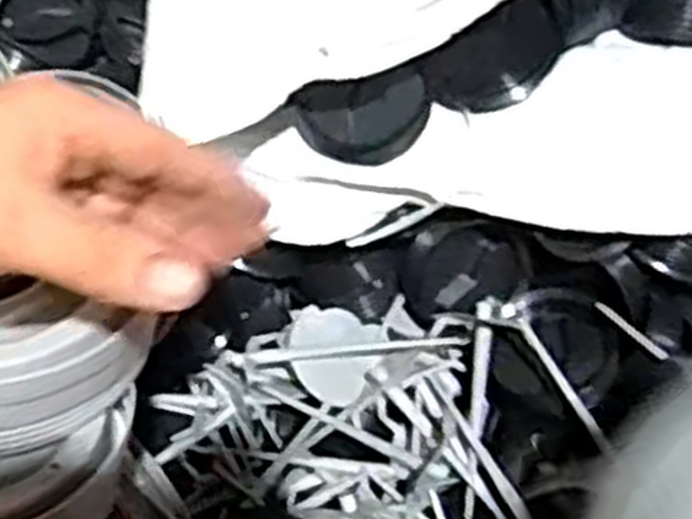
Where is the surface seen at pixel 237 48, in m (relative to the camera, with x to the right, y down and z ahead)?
(-0.056, -0.105, 0.542)

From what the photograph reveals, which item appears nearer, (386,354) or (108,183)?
(108,183)

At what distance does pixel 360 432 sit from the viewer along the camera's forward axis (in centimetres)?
63.3

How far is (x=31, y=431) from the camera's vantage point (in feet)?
1.335

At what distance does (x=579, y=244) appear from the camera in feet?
2.062

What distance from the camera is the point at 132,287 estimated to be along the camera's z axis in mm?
293

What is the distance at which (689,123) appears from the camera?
639mm

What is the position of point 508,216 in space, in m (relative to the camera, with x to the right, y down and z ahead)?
(0.082, -0.022, 0.601)

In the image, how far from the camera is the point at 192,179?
0.340 m

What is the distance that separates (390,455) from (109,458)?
25.1 centimetres

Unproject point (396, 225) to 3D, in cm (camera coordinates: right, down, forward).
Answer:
(2.5, -1.8, 60.1)

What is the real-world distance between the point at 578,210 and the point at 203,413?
0.232 meters

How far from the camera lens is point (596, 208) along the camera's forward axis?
24.19 inches

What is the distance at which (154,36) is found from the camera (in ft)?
1.781

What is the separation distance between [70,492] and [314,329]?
0.886 feet

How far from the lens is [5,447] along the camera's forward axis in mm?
402

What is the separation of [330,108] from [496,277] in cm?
14.6

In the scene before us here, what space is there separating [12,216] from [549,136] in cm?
39.2

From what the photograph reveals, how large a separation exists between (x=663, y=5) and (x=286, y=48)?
22.4cm
